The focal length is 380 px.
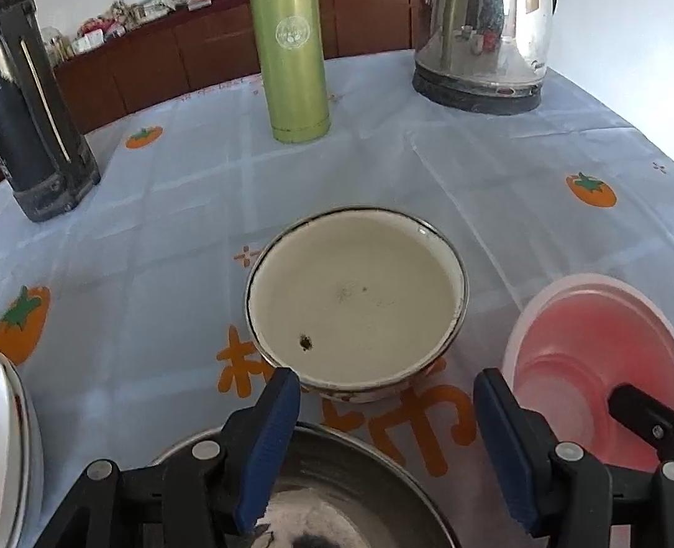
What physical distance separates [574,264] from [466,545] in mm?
191

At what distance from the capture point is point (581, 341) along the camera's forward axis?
0.151 m

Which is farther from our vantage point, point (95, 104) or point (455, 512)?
point (95, 104)

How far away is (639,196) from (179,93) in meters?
2.124

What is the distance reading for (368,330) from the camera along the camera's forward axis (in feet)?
0.704

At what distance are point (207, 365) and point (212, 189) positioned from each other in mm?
173

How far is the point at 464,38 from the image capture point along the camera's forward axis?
0.331 metres

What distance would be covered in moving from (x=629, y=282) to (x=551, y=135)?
19.5 centimetres

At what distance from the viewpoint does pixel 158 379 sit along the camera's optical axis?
0.211 m

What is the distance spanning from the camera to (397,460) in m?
0.166

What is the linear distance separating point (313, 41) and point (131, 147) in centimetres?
27.5

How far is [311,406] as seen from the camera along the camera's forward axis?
0.191m

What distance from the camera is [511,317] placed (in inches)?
8.14

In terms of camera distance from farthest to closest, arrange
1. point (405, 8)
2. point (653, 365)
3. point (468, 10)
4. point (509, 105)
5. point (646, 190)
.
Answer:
point (405, 8), point (509, 105), point (468, 10), point (646, 190), point (653, 365)

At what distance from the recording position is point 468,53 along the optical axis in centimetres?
33.8

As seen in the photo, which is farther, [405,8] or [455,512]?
[405,8]

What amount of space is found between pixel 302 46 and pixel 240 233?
0.168 meters

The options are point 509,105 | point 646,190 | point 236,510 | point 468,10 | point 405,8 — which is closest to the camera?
point 236,510

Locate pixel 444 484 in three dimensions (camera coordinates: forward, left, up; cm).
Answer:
(15.4, -4.8, -9.9)

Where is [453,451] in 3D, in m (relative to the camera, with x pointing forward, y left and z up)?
(0.164, -0.054, -0.086)

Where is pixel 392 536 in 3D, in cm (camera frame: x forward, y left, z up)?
(11.0, -1.7, -9.2)

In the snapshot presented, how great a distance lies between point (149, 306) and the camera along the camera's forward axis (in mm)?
248

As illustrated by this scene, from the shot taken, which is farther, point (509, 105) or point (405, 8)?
point (405, 8)
